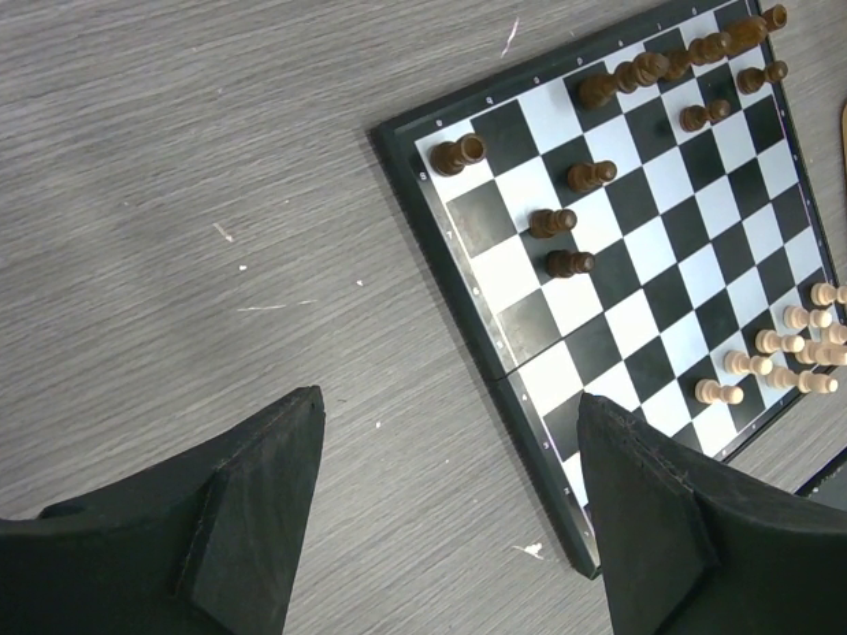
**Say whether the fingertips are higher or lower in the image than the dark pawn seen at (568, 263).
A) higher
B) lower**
B)

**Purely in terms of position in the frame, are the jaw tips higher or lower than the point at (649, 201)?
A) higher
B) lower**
B)

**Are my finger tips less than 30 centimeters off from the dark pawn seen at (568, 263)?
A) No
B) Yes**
B)

